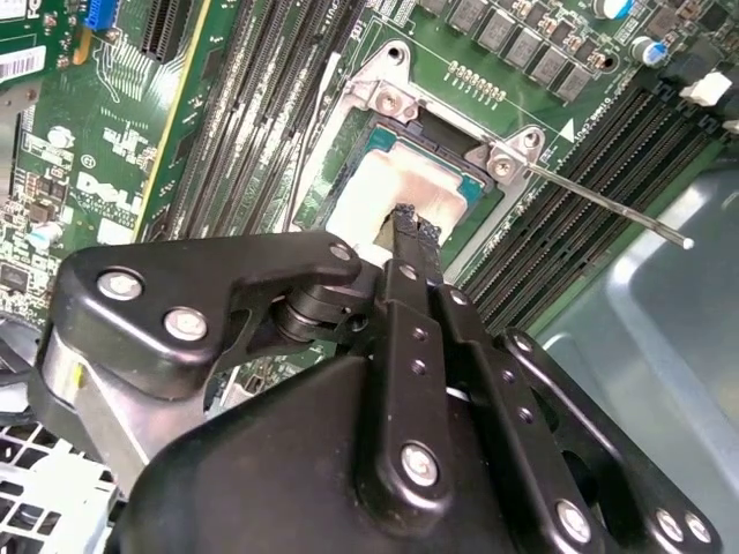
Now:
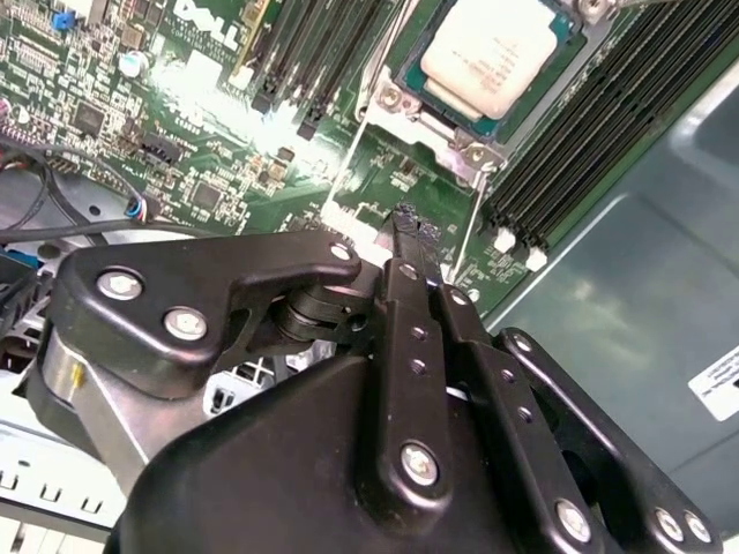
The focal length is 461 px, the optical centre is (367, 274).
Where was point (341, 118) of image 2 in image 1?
hidden
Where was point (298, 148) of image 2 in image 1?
hidden
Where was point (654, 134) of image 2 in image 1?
[591, 273]
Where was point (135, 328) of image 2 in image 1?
on the gripper
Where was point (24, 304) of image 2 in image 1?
out of view
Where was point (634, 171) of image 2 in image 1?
[572, 308]
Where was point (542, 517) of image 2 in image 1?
on the gripper
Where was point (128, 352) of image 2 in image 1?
on the gripper
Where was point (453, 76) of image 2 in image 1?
[364, 238]
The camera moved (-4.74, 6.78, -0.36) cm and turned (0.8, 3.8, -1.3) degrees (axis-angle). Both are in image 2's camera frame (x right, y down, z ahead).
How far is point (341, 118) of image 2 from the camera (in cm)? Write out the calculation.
Match in image 1: hidden, so can't triangulate
Depth by eye ≈ 20.1 cm
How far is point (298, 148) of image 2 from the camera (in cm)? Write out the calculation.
Match in image 1: hidden, so can't triangulate
Depth by eye ≈ 20.8 cm
